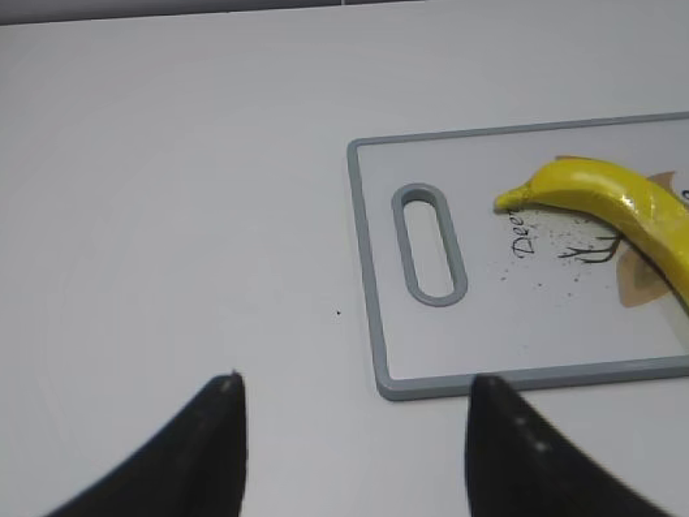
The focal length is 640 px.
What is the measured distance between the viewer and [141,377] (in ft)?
1.286

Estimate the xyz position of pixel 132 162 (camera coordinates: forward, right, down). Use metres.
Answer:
(0.519, -0.172, -0.078)

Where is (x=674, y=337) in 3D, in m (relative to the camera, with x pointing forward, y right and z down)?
(0.384, 0.196, 0.047)

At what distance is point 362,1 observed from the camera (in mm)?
674

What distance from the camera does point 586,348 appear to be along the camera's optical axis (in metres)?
0.382

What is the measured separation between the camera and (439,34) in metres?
0.610

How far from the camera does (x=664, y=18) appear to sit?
23.71 inches

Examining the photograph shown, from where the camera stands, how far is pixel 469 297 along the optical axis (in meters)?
0.411

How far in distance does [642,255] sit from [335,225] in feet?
0.681

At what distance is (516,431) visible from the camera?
0.309 feet

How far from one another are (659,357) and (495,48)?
333mm

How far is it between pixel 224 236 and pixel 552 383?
9.54 inches

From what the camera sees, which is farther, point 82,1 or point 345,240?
point 82,1

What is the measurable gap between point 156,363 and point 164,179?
16.8 centimetres

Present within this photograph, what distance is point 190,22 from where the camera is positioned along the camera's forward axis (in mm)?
649

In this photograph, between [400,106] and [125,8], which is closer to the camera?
[400,106]

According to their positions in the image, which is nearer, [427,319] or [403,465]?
[403,465]

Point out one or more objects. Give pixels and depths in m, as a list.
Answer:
- slot handle [429, 245]: 0.442 m
- board [374, 287]: 0.421 m
